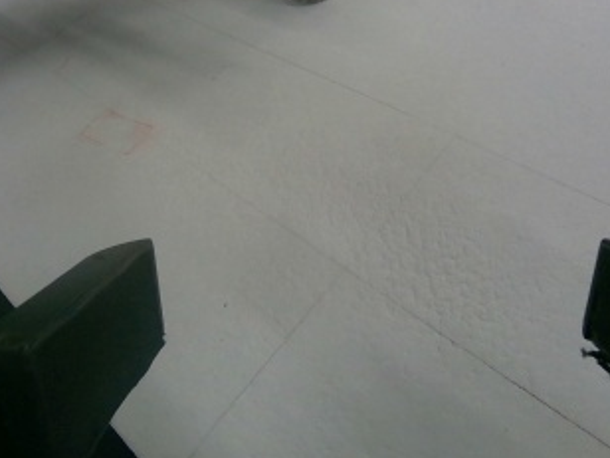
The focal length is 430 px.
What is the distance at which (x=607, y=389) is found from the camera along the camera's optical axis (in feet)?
0.482

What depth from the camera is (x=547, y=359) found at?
0.512 ft

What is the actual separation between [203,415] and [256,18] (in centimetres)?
25.6

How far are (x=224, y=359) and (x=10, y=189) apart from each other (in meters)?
0.175

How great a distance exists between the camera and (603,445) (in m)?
0.139

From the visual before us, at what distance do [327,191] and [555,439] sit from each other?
13.9 centimetres

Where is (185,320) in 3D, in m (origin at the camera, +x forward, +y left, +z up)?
(0.195, 0.053, -0.040)

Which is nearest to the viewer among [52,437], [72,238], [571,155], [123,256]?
[52,437]

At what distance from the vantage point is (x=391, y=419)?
15.7 centimetres

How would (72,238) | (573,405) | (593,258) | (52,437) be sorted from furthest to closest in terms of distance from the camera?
(72,238), (593,258), (573,405), (52,437)

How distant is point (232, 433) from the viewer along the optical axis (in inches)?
6.56

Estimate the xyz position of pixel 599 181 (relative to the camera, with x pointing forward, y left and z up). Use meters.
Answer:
(0.189, -0.135, 0.022)

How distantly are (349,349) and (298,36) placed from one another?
8.21 inches

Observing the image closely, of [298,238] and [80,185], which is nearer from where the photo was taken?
[298,238]

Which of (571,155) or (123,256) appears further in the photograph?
(571,155)

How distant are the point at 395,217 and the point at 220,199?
0.090 m

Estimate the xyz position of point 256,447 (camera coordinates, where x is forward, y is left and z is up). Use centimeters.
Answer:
(16.2, 1.8, -8.2)

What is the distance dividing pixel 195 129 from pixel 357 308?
5.75 inches

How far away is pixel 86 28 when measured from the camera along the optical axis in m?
0.334

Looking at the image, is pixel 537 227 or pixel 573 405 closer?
pixel 573 405

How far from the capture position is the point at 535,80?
227mm

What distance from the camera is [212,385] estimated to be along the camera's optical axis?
0.178 metres

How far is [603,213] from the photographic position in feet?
0.593
